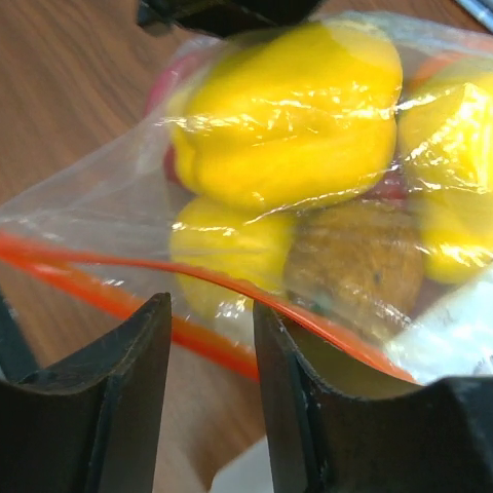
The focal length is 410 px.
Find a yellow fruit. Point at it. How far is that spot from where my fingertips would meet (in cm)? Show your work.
Where the fingertips would meet: at (210, 301), depth ≈ 14.9 cm
Yellow fruit: at (287, 125), depth ≈ 15.4 cm
Ahead = object depth - fingertip depth = 15.4 - 14.9 = 0.5 cm
Right of the fingertips ≈ 2.9 cm
Down from the fingertips ≈ -6.6 cm
Straight-line distance = √(ahead² + right² + down²) = √(0.5² + 2.9² + (-6.6)²) = 7.2 cm
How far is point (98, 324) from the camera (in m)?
0.262
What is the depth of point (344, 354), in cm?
8.8
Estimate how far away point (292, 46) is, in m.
0.161
